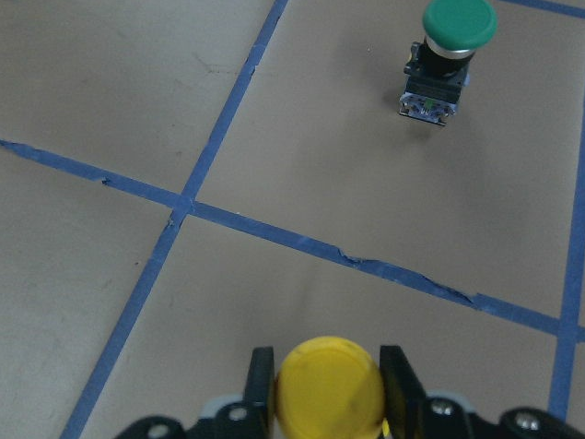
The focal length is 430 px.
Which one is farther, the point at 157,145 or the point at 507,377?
the point at 157,145

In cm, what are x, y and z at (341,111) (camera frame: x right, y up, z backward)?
(3.4, 7.5, -29.5)

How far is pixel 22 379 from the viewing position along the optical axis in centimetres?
24.6

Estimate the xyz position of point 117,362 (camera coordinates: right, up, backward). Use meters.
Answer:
(-0.100, -0.082, -0.246)

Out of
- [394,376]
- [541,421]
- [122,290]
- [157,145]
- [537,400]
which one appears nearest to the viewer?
[541,421]

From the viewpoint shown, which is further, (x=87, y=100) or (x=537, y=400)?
(x=87, y=100)

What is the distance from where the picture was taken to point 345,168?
0.917 ft

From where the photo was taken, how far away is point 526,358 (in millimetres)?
231

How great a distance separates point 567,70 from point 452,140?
10.3 cm

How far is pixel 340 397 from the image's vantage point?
0.138m

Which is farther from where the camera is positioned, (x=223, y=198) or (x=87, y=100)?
(x=87, y=100)

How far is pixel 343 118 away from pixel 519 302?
0.523ft

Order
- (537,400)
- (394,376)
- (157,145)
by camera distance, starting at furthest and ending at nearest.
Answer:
(157,145), (537,400), (394,376)

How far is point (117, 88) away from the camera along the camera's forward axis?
1.035ft

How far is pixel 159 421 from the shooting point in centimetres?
10.7

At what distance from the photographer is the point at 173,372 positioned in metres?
0.242

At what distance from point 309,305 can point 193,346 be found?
0.230 feet

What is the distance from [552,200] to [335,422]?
21.0 centimetres

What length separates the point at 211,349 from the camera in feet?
0.803

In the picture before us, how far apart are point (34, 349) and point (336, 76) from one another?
0.262 metres

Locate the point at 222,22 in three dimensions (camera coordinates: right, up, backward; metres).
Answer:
(-0.055, 0.153, -0.331)

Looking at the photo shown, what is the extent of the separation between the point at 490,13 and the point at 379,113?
91mm

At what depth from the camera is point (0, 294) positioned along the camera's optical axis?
0.265m
